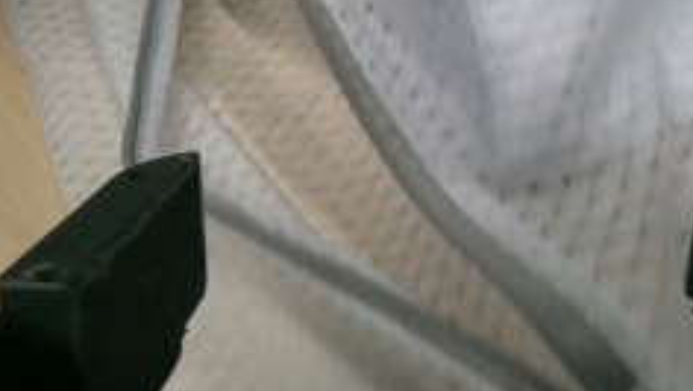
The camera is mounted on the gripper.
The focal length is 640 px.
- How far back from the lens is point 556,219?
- 6.1 inches
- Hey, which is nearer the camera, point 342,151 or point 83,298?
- Point 83,298
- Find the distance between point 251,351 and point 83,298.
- 3.6 inches
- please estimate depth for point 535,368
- 5.7 inches
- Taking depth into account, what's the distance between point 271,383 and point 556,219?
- 3.1 inches
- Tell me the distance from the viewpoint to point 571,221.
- 6.0 inches
